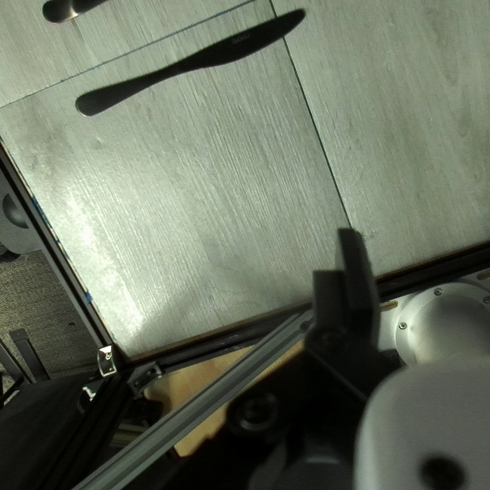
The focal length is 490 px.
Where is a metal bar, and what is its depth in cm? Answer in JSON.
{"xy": [18, 334], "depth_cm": 161.4}
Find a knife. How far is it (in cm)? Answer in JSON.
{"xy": [248, 41], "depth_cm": 46.2}
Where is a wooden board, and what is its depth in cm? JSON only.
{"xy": [472, 92], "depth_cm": 47.5}
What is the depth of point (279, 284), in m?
0.550
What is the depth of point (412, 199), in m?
0.513
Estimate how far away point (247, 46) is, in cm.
46.4
